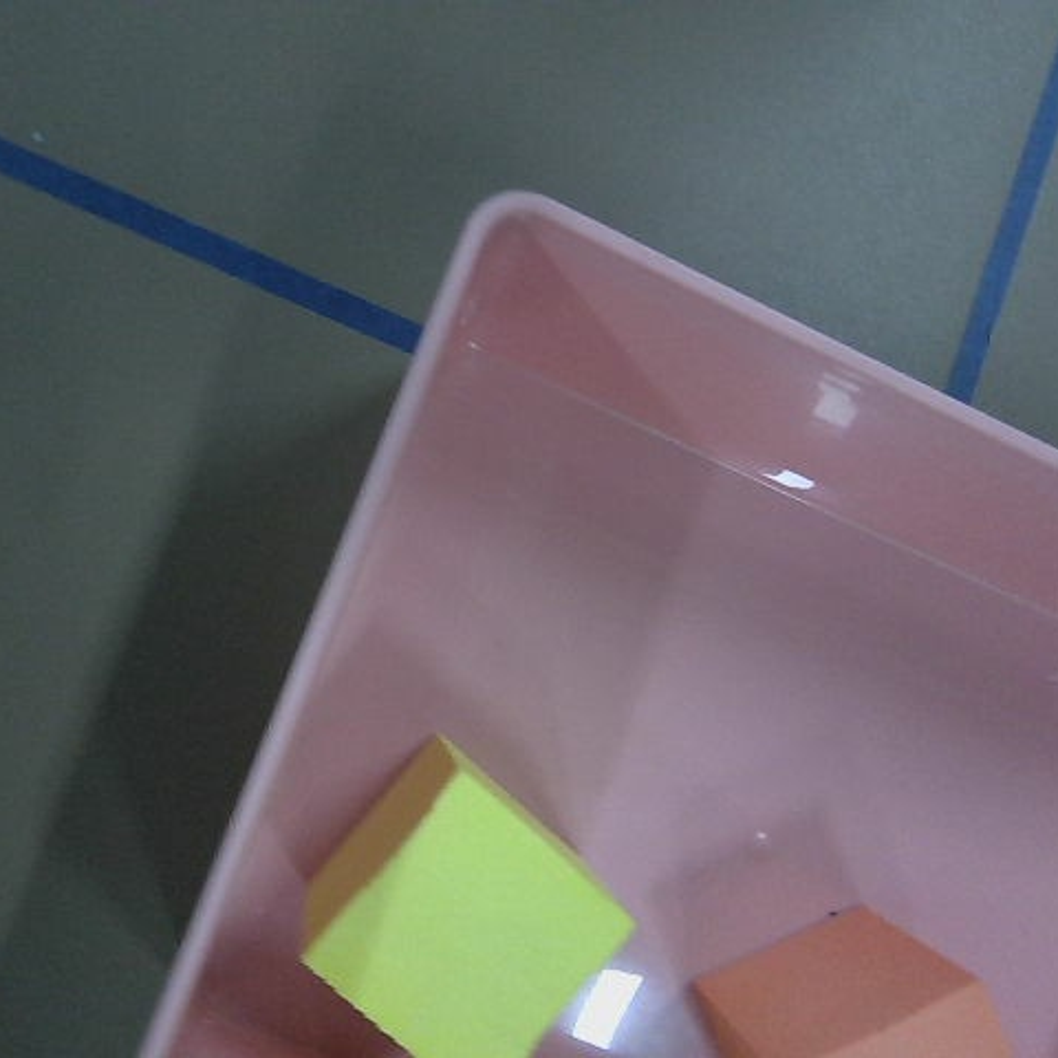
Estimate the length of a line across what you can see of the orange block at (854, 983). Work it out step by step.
Actual size ≈ 8.4 cm
Edges: (695, 983), (981, 983)
Apparent size = 981 - 695 = 286 px
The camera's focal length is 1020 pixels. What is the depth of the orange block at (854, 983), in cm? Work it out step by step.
Depth = focal length * actual size / apparent size = 1020 * 8.4 / 286 = 30.0 cm
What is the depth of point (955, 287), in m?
0.348
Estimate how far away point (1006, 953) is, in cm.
34.2
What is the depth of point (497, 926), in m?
0.268
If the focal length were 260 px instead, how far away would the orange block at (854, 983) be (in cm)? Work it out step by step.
Depth = focal length * actual size / apparent size = 260 * 8.4 / 286 = 7.6 cm
